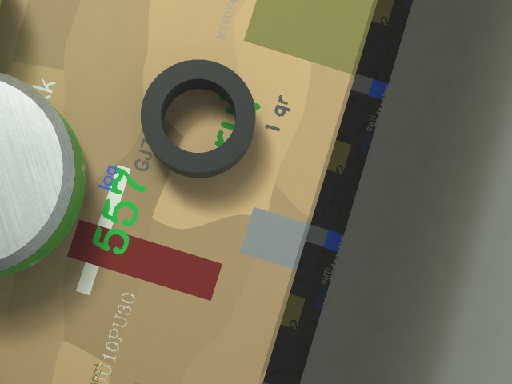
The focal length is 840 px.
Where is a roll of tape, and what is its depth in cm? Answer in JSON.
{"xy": [187, 82], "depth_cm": 36.2}
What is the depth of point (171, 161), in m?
0.355
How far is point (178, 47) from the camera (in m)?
0.380
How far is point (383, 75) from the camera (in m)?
1.302
